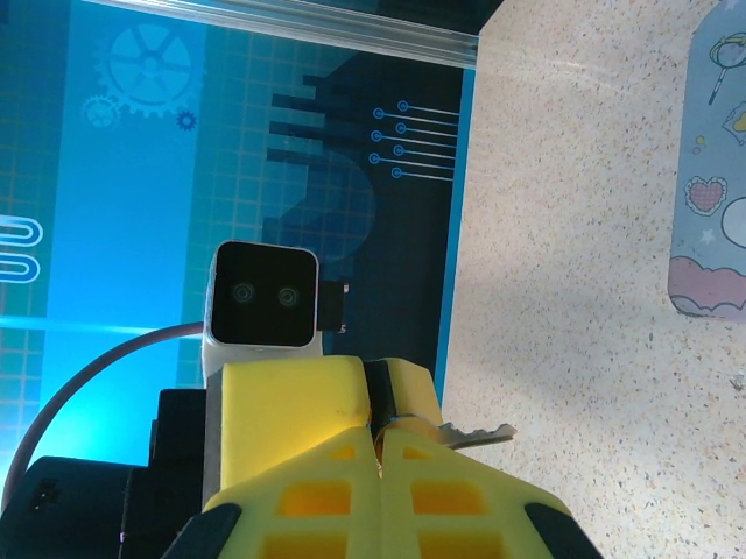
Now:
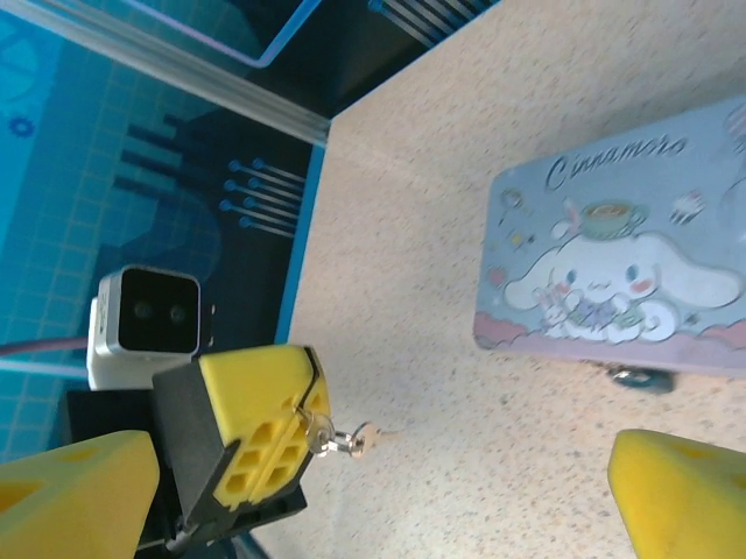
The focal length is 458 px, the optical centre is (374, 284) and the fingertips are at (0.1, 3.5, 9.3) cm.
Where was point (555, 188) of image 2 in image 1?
out of view
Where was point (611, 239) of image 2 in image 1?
out of view
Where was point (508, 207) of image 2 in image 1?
[726, 70]
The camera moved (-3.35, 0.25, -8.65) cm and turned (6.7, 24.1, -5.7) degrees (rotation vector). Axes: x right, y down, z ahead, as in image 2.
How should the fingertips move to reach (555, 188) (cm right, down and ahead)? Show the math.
In image 1: out of view, so can't triangulate
Depth: about 28.4 cm
Right of the camera = (x - centre x) * depth / focal length = (555 - 374) * 28.4 / 458 = 11.2 cm
Down from the camera = (y - centre y) * depth / focal length = (188 - 284) * 28.4 / 458 = -6.0 cm
Offset = (right, down, depth) - fingertips = (11.2, -6.0, 28.4) - (0.1, 3.5, 9.3) = (11.1, -9.5, 19.1) cm
Between the fingers? no
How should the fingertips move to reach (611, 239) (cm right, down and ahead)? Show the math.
In image 1: out of view, so can't triangulate
Depth: about 24.6 cm
Right of the camera = (x - centre x) * depth / focal length = (611 - 374) * 24.6 / 458 = 12.7 cm
Down from the camera = (y - centre y) * depth / focal length = (239 - 284) * 24.6 / 458 = -2.4 cm
Offset = (right, down, depth) - fingertips = (12.7, -2.4, 24.6) - (0.1, 3.5, 9.3) = (12.6, -5.9, 15.3) cm
Between the fingers? no
